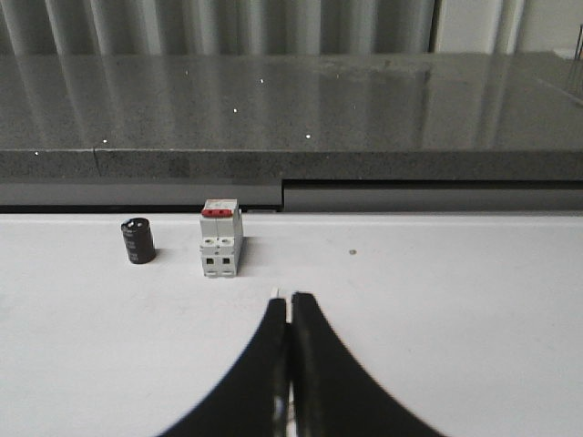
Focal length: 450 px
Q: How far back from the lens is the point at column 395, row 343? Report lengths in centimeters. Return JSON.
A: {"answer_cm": 39.7}
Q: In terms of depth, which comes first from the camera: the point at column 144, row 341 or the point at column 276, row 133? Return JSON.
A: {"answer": "point at column 144, row 341"}
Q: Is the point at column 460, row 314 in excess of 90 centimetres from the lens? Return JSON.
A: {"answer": false}
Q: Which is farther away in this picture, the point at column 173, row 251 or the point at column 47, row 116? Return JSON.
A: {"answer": "point at column 47, row 116"}
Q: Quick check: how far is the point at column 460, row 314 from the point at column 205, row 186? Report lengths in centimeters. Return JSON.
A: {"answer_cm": 33.8}
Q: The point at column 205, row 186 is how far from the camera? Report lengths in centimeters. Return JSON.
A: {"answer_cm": 58.3}
